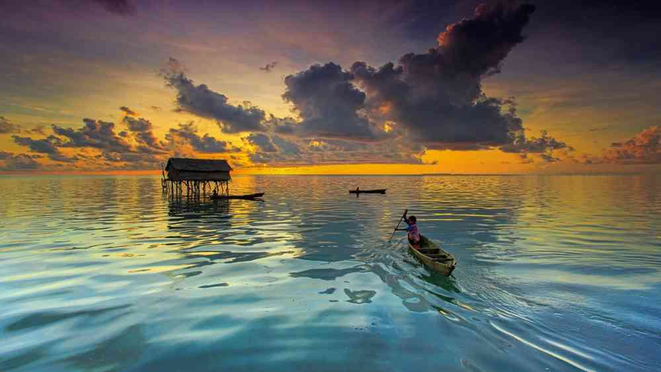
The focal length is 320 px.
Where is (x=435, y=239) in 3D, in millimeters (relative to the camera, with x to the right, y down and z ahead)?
(6513, 3308, 19578)

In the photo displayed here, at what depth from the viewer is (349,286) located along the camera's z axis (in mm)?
10656

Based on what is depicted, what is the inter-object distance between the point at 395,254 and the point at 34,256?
55.5 ft

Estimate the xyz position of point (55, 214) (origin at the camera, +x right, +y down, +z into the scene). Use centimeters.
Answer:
(-2520, 261, 2908)

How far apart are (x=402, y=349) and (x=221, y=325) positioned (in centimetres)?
436

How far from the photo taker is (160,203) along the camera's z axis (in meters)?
40.8

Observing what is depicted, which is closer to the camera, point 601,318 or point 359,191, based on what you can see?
point 601,318

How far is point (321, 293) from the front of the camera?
32.7 ft

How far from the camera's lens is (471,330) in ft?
24.8

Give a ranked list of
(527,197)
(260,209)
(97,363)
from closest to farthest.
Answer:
(97,363) < (260,209) < (527,197)

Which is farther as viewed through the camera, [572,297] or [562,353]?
[572,297]

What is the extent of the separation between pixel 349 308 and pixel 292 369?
3.04 m

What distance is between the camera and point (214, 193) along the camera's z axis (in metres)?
46.0

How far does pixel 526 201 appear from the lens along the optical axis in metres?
40.9

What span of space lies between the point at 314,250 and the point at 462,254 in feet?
24.1

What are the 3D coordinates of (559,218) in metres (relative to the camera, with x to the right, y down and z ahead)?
(19.28, 2.73, 26.67)

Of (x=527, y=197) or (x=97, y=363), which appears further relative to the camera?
(x=527, y=197)

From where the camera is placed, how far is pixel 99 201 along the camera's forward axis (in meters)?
42.5

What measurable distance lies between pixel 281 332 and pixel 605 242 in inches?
764

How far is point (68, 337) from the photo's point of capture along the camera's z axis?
7168mm

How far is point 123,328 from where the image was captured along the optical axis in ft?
25.1

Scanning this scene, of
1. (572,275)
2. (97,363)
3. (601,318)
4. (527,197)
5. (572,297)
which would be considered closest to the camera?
(97,363)

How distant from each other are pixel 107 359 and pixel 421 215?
27.1 m
